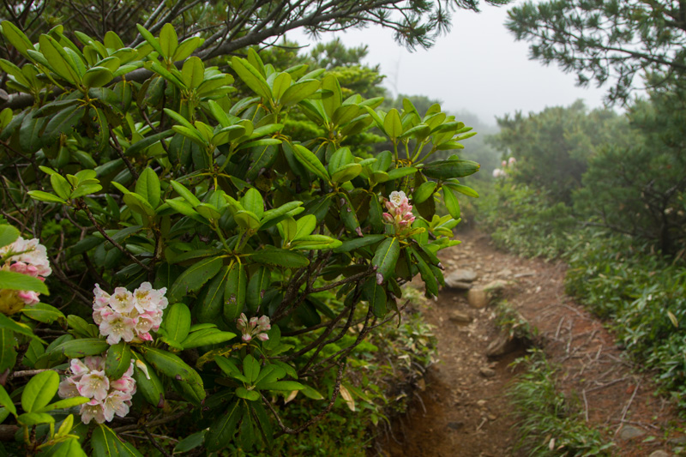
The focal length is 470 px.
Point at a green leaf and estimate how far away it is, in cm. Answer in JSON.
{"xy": [177, 372], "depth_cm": 70.6}
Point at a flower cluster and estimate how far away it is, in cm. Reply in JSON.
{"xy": [99, 389], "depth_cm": 66.2}
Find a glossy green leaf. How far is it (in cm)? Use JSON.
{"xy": [194, 278], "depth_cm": 80.3}
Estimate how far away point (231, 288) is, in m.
0.81
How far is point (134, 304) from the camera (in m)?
0.69
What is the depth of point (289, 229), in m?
0.83
